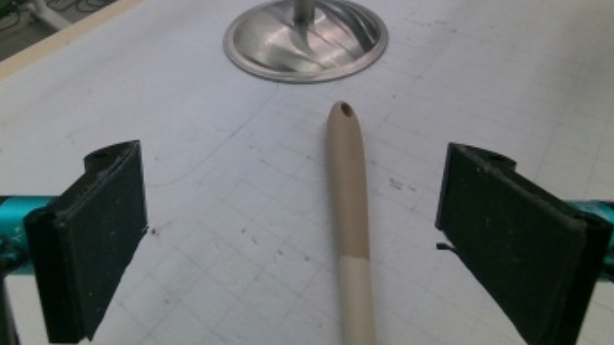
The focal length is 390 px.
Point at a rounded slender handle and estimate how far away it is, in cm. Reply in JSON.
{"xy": [343, 132], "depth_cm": 24.8}
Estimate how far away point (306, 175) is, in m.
0.247
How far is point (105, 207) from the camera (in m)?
0.077
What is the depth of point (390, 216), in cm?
22.0
